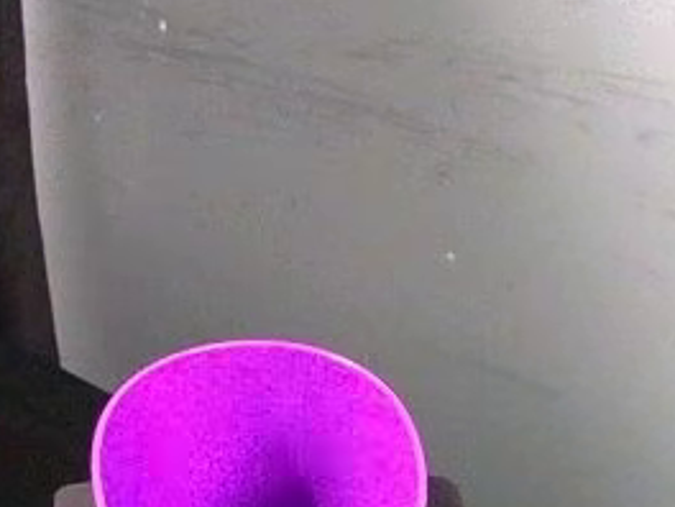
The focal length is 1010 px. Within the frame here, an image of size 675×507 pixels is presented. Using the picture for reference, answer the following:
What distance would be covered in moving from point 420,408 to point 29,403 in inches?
14.83

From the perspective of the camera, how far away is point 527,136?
0.78 meters

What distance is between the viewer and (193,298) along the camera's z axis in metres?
1.03

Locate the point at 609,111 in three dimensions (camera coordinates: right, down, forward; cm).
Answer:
(19.1, -10.2, 74.3)

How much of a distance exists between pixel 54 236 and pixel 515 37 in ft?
1.94

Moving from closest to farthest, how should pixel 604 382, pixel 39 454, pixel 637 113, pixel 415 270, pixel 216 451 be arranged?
pixel 216 451
pixel 39 454
pixel 637 113
pixel 604 382
pixel 415 270

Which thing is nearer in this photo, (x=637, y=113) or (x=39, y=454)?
(x=39, y=454)

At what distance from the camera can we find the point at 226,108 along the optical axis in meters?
0.92

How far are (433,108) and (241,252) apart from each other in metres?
0.26

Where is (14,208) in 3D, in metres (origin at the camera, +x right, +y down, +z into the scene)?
(-0.319, -0.043, 0.967)

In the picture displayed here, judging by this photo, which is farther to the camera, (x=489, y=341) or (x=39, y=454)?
(x=489, y=341)

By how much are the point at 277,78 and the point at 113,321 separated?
375mm

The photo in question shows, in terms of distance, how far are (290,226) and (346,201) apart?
6.9 cm

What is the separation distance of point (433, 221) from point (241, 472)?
0.68 meters

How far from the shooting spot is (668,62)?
710 mm

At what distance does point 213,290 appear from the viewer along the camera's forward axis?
100.8 cm

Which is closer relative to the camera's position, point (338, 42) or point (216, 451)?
point (216, 451)

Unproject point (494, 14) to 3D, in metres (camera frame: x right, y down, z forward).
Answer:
(0.116, -0.179, 0.761)

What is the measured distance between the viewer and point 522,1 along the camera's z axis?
0.75 metres

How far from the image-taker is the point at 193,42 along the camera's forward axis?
3.010ft

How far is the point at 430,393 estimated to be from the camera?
90.6 cm

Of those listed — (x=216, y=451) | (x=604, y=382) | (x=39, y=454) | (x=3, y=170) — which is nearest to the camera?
(x=216, y=451)

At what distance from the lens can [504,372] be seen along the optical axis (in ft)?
2.82
